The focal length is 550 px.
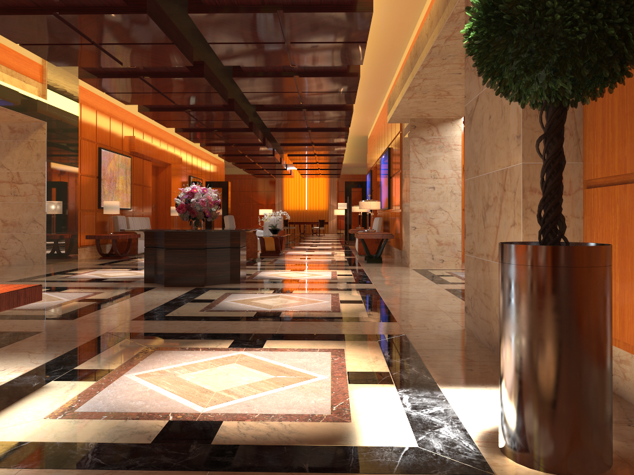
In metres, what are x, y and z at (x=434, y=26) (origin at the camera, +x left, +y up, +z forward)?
(-1.23, 1.98, 5.74)

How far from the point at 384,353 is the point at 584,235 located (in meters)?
1.41

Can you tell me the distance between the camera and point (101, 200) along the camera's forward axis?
42.9ft

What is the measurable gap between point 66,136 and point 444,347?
10013mm

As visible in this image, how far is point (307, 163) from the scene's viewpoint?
77.8ft

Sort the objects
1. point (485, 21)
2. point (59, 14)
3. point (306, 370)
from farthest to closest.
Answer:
point (59, 14)
point (306, 370)
point (485, 21)

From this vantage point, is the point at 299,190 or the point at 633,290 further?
the point at 299,190

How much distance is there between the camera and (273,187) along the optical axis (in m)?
34.8

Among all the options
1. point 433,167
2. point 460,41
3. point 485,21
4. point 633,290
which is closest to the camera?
point 485,21

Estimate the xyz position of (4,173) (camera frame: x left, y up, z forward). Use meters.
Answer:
(6.02, 0.81, 10.56)

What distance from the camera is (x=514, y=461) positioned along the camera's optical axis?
77.8 inches

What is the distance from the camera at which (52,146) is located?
1074cm

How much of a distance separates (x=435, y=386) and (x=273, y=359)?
41.5 inches

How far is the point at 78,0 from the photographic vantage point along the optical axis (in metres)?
6.28

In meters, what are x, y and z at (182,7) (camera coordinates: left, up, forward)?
(2.09, 3.23, 8.52)

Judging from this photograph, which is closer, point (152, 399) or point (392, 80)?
point (152, 399)

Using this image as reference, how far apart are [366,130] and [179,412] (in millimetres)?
18332

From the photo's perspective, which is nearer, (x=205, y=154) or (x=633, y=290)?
(x=633, y=290)

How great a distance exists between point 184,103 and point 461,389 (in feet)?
32.1

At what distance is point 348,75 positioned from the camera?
9.25m

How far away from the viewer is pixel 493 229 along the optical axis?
364cm

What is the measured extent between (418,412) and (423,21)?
7.19m

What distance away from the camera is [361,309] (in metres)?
5.33
